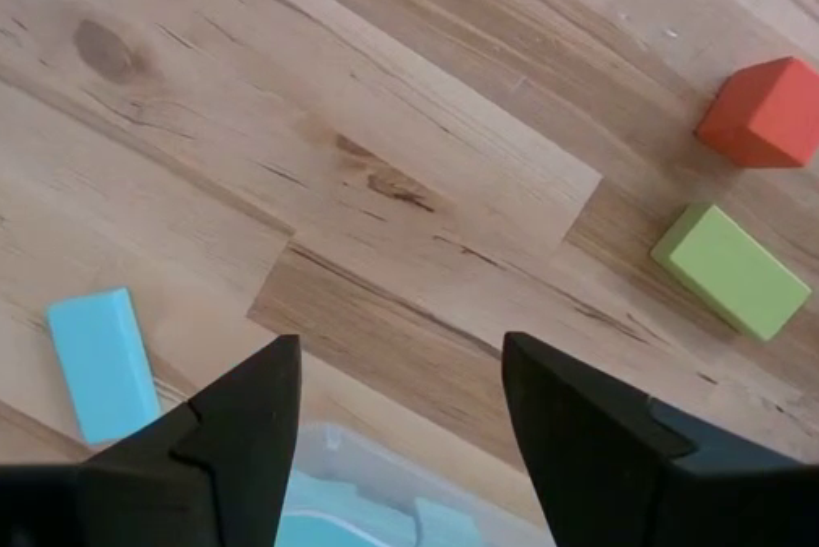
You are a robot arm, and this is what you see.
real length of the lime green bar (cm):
6.4
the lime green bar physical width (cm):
3.2
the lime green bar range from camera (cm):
21.9
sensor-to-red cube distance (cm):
19.5
